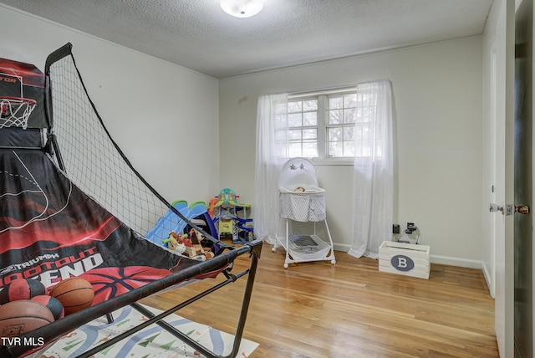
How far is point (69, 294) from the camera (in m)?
1.361
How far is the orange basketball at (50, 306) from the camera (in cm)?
123.5
